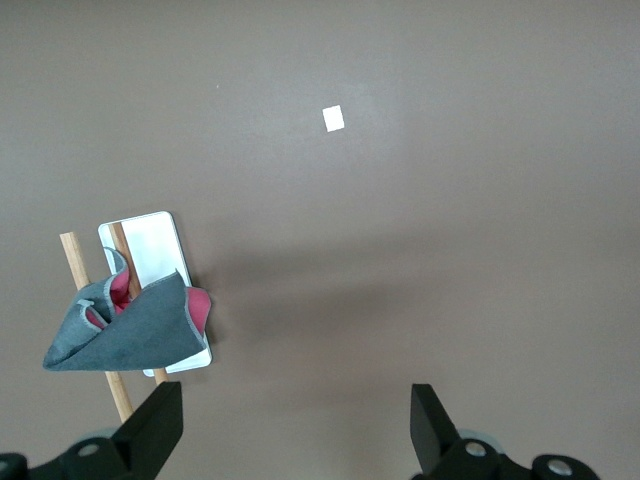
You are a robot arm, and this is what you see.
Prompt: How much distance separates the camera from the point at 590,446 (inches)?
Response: about 24.7 inches

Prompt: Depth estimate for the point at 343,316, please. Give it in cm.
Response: about 58.6 centimeters

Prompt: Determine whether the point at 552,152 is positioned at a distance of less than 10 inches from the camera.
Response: nope

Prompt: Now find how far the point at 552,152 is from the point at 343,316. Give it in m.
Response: about 0.380 meters

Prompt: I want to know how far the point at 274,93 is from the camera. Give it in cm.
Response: about 52.6 centimeters

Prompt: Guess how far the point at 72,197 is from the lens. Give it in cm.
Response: about 55.1 centimeters

